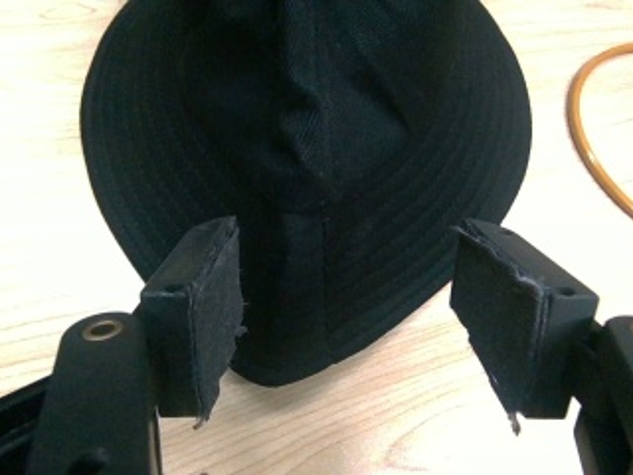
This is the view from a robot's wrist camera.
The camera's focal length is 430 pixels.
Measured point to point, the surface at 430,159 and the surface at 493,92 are 74 mm apart.
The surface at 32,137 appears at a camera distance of 221 mm.
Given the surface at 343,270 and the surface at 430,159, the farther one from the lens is the surface at 430,159.
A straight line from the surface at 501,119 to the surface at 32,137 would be 252 mm long.
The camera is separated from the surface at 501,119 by 238 mm.
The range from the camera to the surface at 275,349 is 157 mm.
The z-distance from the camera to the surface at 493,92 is 247 mm.
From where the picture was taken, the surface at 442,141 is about 217 mm away.
